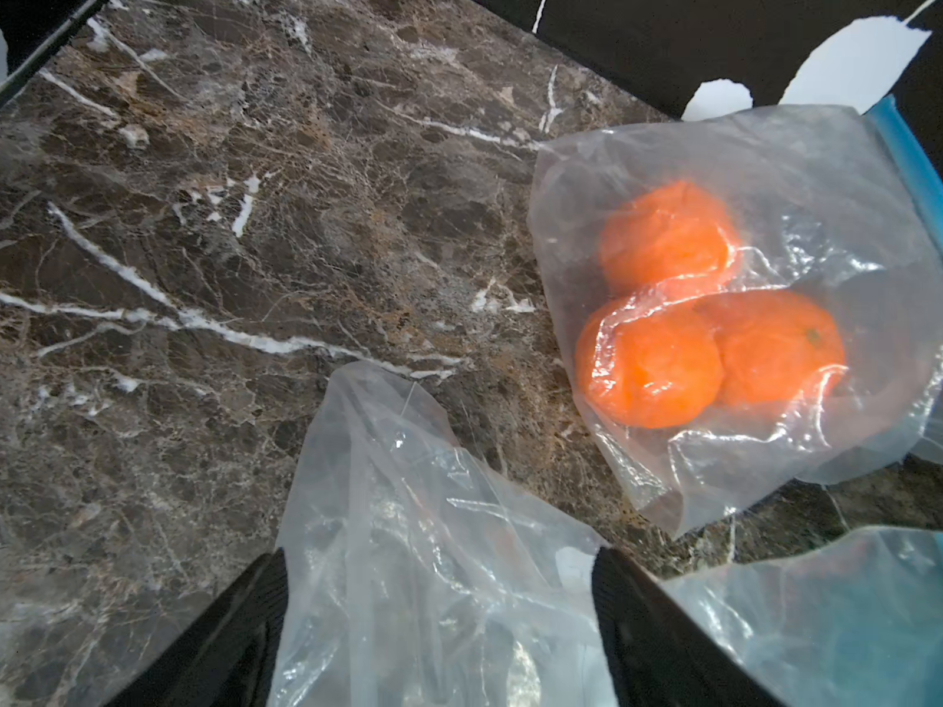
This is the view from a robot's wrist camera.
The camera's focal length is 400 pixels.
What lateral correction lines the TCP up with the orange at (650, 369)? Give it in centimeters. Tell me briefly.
About 10.9cm right, I think.
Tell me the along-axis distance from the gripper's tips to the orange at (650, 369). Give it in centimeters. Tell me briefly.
11.1cm or so.
